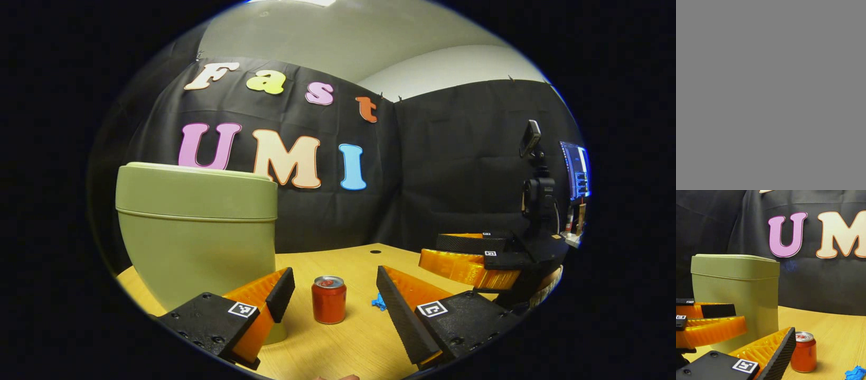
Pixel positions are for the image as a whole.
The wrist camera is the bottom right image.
### So how far is the table at (861, 332) from the can at (803, 358)? Don't use digits.
three hundred seventeen millimetres

### checking depth order, the can at (803, 358) or the table at (861, 332) nearer the camera?
the can

### Is the spot at pixel (728, 341) farther from the camera than the spot at pixel (769, 212)? Yes or no?
no

